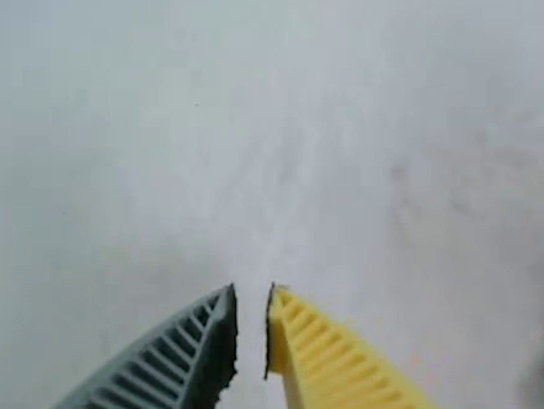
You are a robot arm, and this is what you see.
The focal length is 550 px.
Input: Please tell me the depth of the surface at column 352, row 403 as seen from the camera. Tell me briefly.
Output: Close to 0.092 meters.
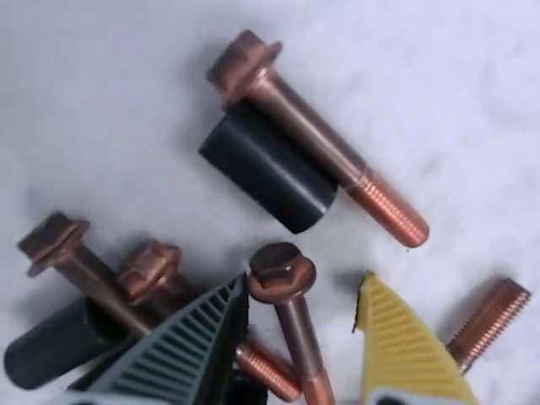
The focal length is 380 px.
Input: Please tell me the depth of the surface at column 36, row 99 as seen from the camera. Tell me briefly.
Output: Close to 0.106 meters.
